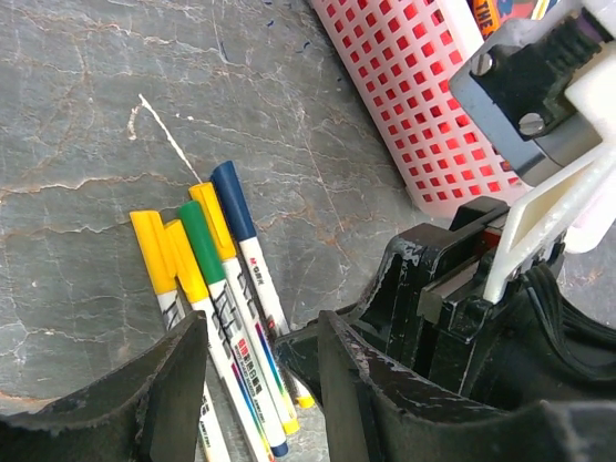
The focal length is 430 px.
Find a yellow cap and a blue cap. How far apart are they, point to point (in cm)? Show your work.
Yellow cap: pixel (203, 194), depth ~ 21.9 cm
Blue cap: pixel (225, 182), depth ~ 22.6 cm
Difference in the image plane ~ 1.3 cm
Depth difference = 22.6 - 21.9 = 0.7 cm
Straight-line distance = sqrt(difference in the image plane**2 + depth difference**2) = sqrt(1.3**2 + 0.7**2) = 1.5 cm
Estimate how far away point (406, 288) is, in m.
0.131
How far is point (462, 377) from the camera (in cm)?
12.2
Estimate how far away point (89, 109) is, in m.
0.204
